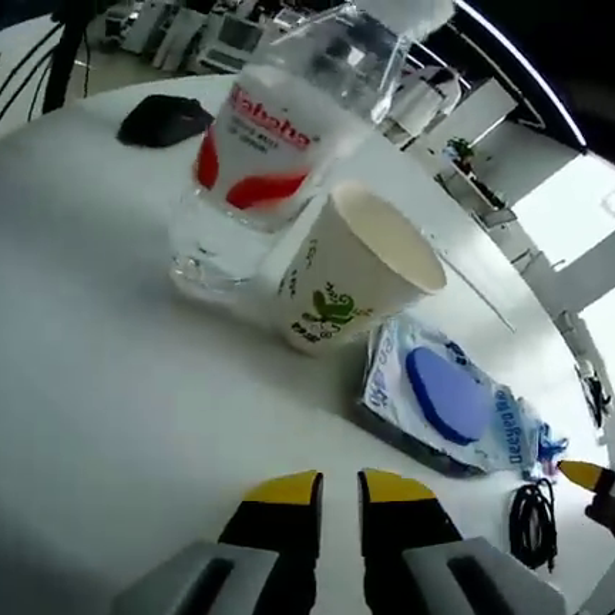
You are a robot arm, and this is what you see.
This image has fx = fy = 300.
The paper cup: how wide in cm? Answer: 5.7 cm
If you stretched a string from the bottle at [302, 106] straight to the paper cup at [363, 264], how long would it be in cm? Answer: 6.6 cm
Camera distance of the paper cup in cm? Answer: 11.8 cm
